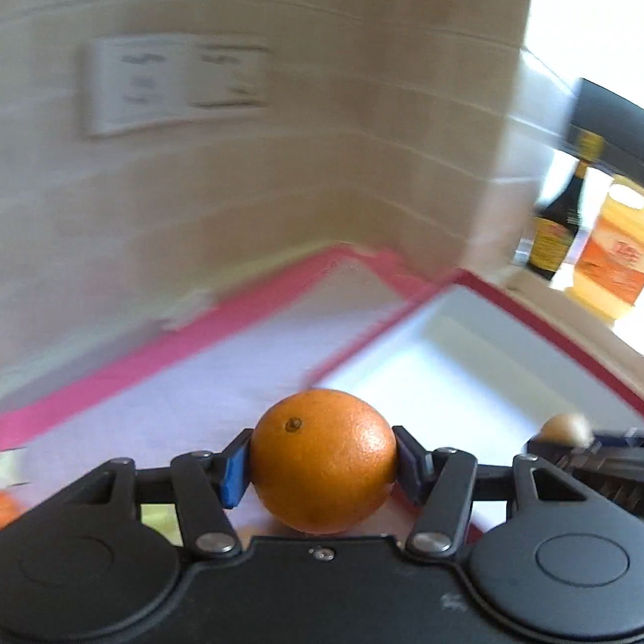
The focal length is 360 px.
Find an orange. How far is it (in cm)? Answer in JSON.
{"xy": [322, 450], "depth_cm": 10.8}
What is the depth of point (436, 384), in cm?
32.7
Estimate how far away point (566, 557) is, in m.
0.04
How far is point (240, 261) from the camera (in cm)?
36.8
